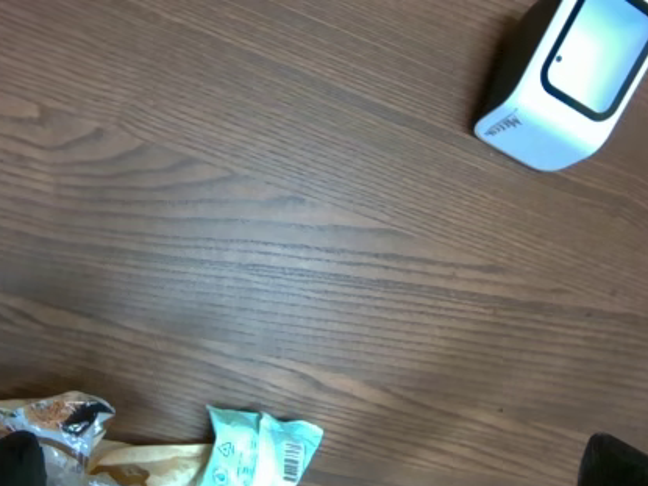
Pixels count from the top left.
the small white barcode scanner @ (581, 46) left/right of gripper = Right.
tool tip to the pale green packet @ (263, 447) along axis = 6.8 inches.
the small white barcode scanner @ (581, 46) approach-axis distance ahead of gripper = 13.1 inches.
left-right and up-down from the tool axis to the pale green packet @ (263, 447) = Left by 1.0 inches, down by 6.4 inches.
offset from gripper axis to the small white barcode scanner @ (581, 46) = Right by 7.9 inches, up by 2.6 inches.
